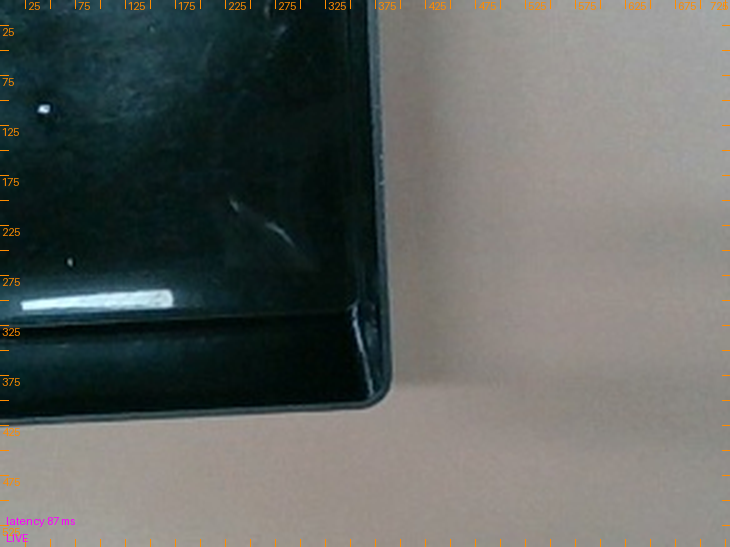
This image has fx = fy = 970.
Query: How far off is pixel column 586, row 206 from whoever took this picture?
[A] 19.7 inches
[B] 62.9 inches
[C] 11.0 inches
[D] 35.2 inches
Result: A
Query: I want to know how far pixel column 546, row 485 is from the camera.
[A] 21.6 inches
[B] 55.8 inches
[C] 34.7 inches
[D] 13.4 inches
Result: A
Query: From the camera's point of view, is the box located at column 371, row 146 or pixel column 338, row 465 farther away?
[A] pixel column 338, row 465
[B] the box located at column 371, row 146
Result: A
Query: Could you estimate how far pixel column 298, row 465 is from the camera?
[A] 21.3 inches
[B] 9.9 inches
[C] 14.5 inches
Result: A
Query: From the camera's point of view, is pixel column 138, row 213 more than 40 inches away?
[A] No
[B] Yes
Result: A
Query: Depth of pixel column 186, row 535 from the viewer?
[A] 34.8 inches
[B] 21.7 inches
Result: B
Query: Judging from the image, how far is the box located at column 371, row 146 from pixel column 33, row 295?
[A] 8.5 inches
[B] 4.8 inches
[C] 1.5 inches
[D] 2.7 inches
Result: A
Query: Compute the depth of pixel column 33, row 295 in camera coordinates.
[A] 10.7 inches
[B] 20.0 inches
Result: B
